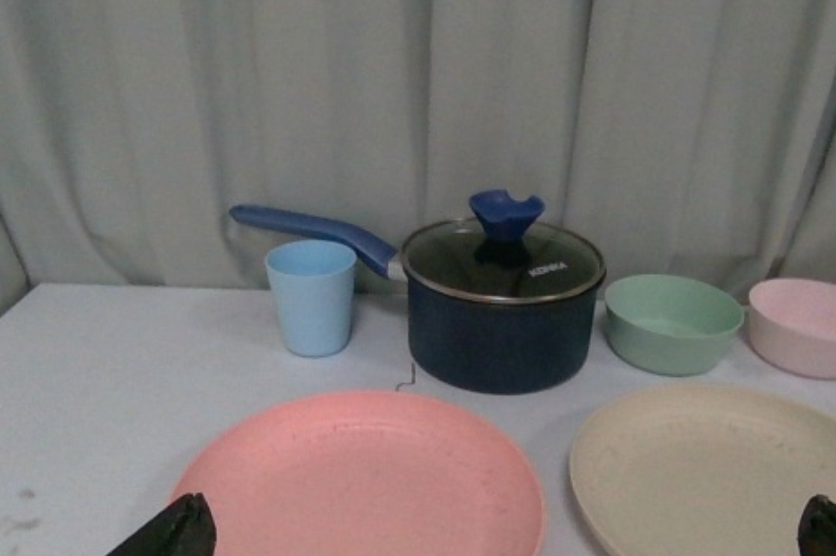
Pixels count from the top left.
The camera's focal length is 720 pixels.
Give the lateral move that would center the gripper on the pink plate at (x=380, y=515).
0.037 metres to the left.
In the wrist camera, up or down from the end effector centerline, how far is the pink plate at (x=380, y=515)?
0.250 metres down.
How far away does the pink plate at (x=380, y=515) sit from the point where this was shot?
0.458 metres.
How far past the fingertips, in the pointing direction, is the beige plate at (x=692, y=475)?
0.307 metres.
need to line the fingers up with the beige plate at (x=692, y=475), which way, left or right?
Right.
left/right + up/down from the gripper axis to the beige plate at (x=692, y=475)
0.175 metres to the right / 0.252 metres down.
